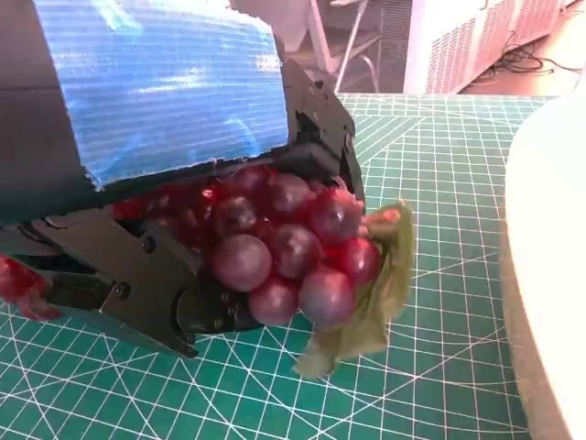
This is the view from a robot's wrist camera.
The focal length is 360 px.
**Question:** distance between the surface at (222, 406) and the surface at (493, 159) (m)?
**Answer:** Approx. 0.208 meters

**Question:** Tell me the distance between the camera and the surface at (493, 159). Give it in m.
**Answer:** Approx. 0.223 meters

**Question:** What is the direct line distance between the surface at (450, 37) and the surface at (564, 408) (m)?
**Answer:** Approx. 2.366 meters

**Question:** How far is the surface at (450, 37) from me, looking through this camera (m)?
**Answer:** Approx. 1.995 meters

